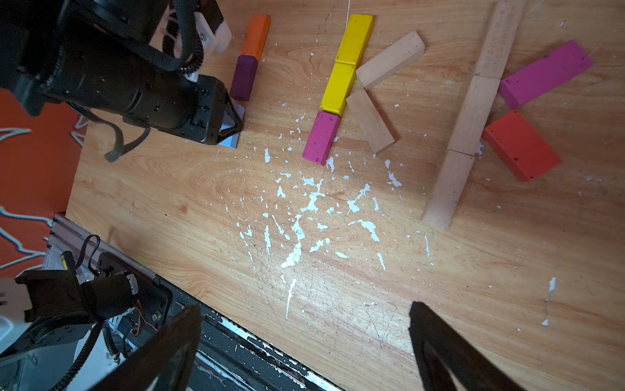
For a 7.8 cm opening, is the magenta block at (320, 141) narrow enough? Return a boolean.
true
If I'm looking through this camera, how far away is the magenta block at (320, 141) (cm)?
28.0 cm
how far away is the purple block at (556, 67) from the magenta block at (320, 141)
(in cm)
23.4 cm
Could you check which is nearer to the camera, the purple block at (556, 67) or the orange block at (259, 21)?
the purple block
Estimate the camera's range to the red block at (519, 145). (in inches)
8.2 in
